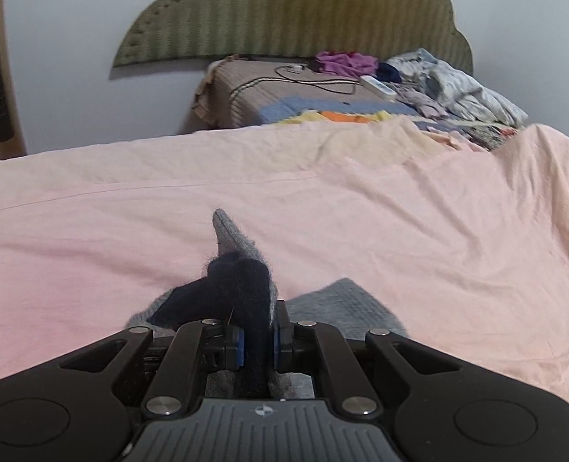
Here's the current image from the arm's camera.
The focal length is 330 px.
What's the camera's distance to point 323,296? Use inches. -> Approximately 12.1 inches.
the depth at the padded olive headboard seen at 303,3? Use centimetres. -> 119.6 centimetres or so.
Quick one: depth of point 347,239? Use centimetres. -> Estimated at 39.2 centimetres.
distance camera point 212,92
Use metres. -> Maybe 1.173 metres.
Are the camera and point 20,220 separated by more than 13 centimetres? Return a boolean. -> true
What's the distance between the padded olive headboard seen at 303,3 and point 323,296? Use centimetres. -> Estimated: 138.3 centimetres.
